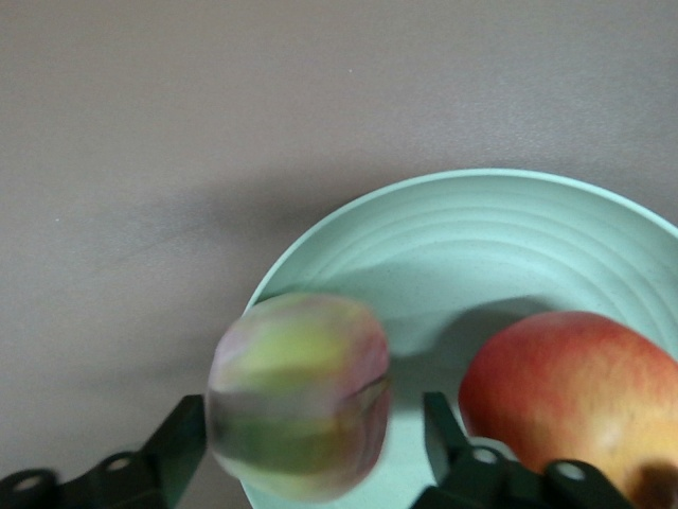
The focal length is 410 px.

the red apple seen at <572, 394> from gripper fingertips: 9.2 centimetres
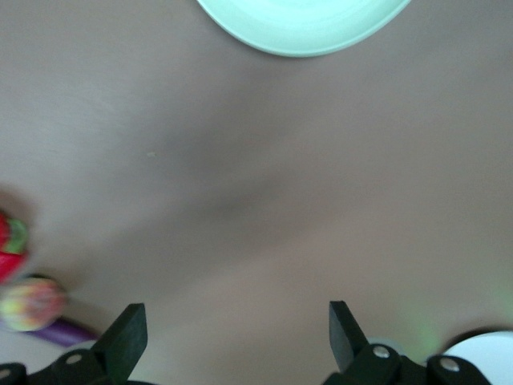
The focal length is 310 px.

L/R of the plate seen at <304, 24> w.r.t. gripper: right
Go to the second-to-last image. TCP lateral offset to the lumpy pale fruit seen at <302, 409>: left: 0.2 centimetres
